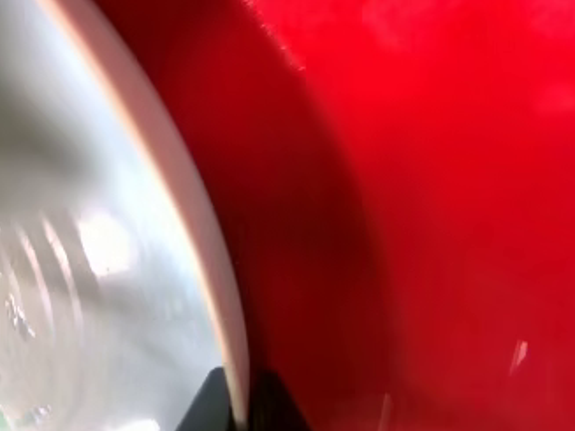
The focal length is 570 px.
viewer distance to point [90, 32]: 8.2 cm
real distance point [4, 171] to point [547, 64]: 8.5 cm
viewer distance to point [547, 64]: 6.9 cm
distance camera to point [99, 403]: 10.9 cm
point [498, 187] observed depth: 7.7 cm
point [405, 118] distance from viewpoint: 7.7 cm
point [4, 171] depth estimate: 9.5 cm
